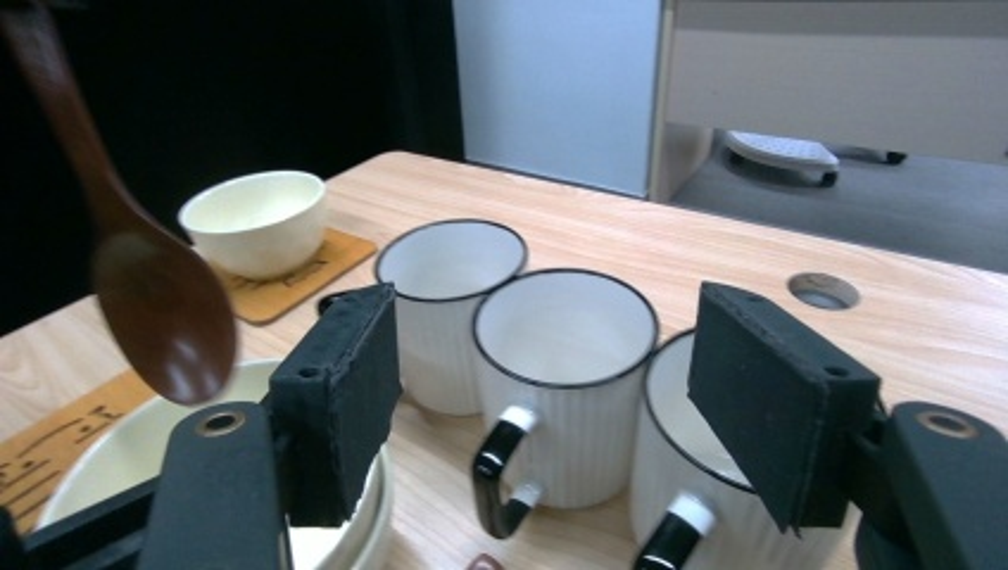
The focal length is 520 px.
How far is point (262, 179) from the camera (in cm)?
49.9
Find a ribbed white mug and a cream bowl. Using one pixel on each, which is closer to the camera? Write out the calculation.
Ribbed white mug: pixel (564, 326), depth: about 28.2 cm
Cream bowl: pixel (253, 205), depth: about 50.2 cm
Depths: 28.2 < 50.2
Closer to the camera: ribbed white mug
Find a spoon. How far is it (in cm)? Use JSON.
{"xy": [172, 364], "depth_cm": 17.9}
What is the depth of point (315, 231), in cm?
45.4
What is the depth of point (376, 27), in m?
1.50
